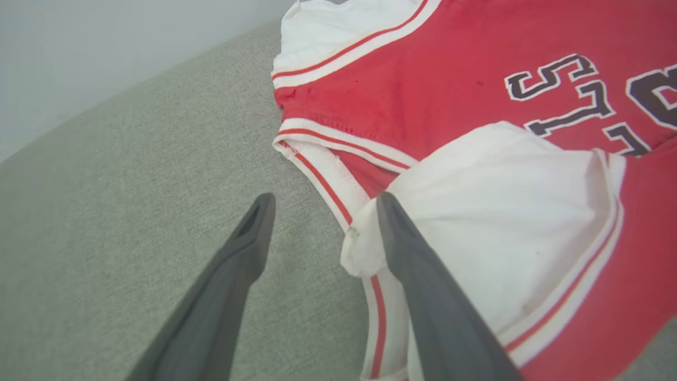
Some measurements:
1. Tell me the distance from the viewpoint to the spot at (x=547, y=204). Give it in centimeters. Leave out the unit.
12.8
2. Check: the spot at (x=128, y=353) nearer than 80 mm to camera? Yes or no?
no
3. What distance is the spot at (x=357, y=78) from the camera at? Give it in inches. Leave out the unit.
7.9
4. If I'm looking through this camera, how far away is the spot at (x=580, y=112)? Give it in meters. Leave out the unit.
0.165
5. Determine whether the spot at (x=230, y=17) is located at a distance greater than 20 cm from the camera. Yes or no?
yes
